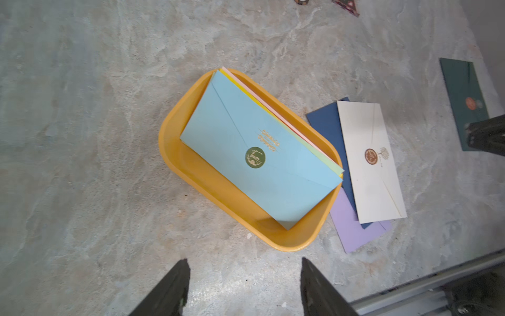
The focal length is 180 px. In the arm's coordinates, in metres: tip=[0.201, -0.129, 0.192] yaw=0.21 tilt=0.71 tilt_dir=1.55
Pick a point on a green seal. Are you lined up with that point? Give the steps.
Green seal: at (255, 154)
Going straight down, the gripper lands at: (223, 226)
Error right in the picture ~ 0.040 m
Error up in the picture ~ 0.097 m
Picture right, in the arm's axes = (cos(yaw), sin(yaw)) = (cos(0.21), sin(0.21)) = (0.978, 0.208)
Picture up, in the arm's axes = (-sin(yaw), cos(yaw)) = (-0.208, 0.978)
Move = error right * picture right + error up * picture up = 0.040 * (0.978, 0.208) + 0.097 * (-0.208, 0.978) = (0.019, 0.103) m
New position = tip + move = (0.201, -0.129) + (0.019, 0.103) = (0.220, -0.026) m
Length of the move = sqrt(0.019**2 + 0.103**2) = 0.105 m
Lined up (within 0.02 m)? 0.105 >= 0.02, so no
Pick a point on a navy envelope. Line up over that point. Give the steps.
Navy envelope: at (323, 119)
Going straight down, the gripper lands at: (223, 226)
Error right in the picture ~ 0.185 m
Error up in the picture ~ 0.179 m
Picture right, in the arm's axes = (cos(yaw), sin(yaw)) = (cos(0.21), sin(0.21)) = (0.978, 0.208)
Picture up, in the arm's axes = (-sin(yaw), cos(yaw)) = (-0.208, 0.978)
Move = error right * picture right + error up * picture up = 0.185 * (0.978, 0.208) + 0.179 * (-0.208, 0.978) = (0.144, 0.214) m
New position = tip + move = (0.201, -0.129) + (0.144, 0.214) = (0.345, 0.085) m
Length of the move = sqrt(0.144**2 + 0.214**2) = 0.258 m
Lined up before moving (within 0.02 m)? 0.258 >= 0.02, so no
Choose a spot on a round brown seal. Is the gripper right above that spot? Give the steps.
Round brown seal: at (370, 155)
Going straight down, the gripper lands at: (223, 226)
Error right in the picture ~ 0.283 m
Error up in the picture ~ 0.118 m
Picture right, in the arm's axes = (cos(yaw), sin(yaw)) = (cos(0.21), sin(0.21)) = (0.978, 0.208)
Picture up, in the arm's axes = (-sin(yaw), cos(yaw)) = (-0.208, 0.978)
Move = error right * picture right + error up * picture up = 0.283 * (0.978, 0.208) + 0.118 * (-0.208, 0.978) = (0.252, 0.174) m
New position = tip + move = (0.201, -0.129) + (0.252, 0.174) = (0.453, 0.045) m
Length of the move = sqrt(0.252**2 + 0.174**2) = 0.306 m
Lined up (within 0.02 m)? 0.306 >= 0.02, so no
